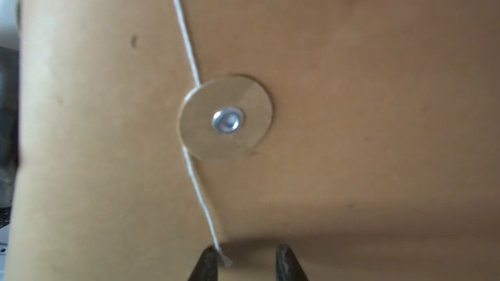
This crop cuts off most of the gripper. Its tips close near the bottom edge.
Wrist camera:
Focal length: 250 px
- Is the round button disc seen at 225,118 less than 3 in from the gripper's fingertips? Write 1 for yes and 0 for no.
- 1
